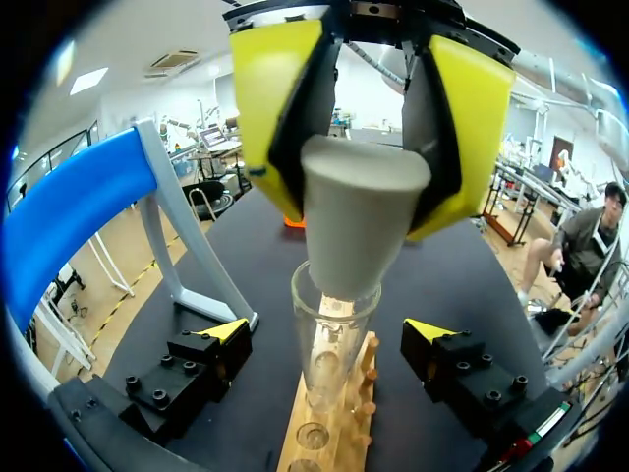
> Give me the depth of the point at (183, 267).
Around 347 mm
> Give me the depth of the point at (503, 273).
Around 320 mm
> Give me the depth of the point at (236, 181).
Around 2373 mm
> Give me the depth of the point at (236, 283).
Around 321 mm
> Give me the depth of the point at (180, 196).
Around 158 mm
